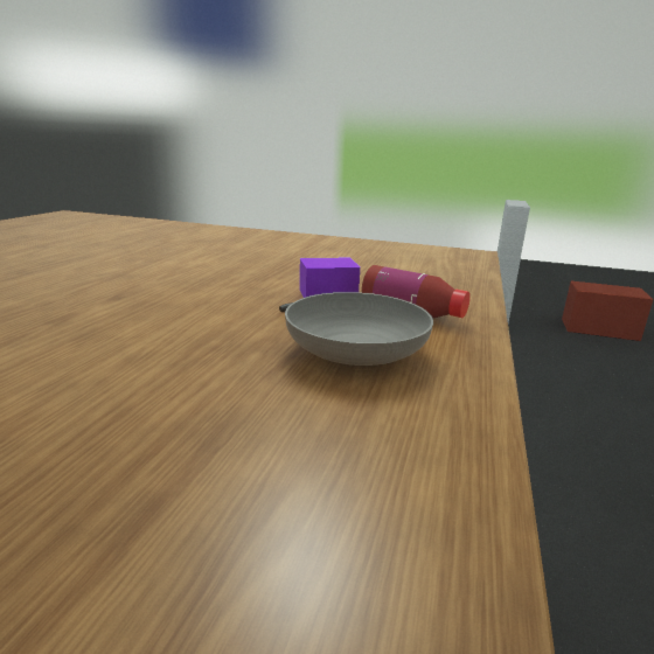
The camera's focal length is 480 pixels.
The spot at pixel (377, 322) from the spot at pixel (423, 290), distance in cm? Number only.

7.1

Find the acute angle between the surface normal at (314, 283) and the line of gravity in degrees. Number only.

90

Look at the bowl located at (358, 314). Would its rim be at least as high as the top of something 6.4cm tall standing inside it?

No.

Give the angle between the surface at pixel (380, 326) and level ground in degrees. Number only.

31

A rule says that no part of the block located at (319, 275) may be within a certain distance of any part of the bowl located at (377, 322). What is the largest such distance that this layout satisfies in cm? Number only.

8.7

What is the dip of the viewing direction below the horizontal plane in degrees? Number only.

21

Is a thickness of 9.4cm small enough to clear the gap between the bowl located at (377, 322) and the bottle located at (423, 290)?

No.

